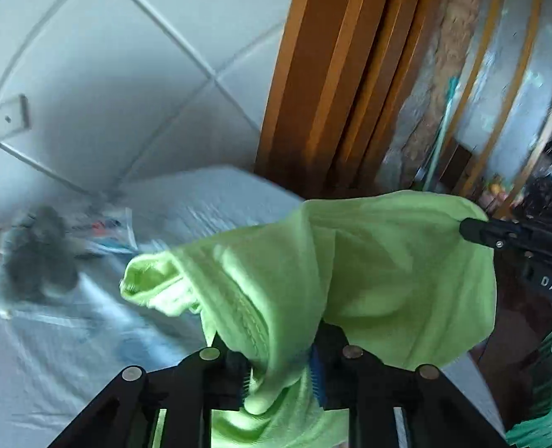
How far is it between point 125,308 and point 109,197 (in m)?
0.21

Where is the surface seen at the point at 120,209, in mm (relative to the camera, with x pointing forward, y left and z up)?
(329, 228, 24)

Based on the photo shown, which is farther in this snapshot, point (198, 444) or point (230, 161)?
point (230, 161)

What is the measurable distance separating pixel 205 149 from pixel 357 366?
698 mm

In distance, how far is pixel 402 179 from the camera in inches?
41.89

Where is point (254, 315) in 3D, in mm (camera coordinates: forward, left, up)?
(89, 8, -33)

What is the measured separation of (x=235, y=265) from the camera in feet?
0.31

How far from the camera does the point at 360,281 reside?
0.12 m

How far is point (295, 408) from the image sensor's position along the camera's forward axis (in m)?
0.09

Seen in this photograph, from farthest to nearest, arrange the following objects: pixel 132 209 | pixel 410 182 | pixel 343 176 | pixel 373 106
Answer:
1. pixel 410 182
2. pixel 343 176
3. pixel 373 106
4. pixel 132 209

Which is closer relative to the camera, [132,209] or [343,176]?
[132,209]

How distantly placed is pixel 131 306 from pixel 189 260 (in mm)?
206

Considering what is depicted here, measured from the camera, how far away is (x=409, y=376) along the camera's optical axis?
0.205 ft

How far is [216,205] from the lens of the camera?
39.9cm

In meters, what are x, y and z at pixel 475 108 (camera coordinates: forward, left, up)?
(0.864, -0.951, 0.572)

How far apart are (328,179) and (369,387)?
0.87 m

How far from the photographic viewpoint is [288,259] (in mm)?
102

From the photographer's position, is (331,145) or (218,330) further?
(331,145)

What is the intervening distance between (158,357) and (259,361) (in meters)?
0.19

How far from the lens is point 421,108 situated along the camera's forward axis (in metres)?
0.83

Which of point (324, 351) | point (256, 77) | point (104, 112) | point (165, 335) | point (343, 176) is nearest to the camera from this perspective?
point (324, 351)

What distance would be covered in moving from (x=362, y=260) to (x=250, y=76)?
2.091 feet

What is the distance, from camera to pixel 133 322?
0.757ft
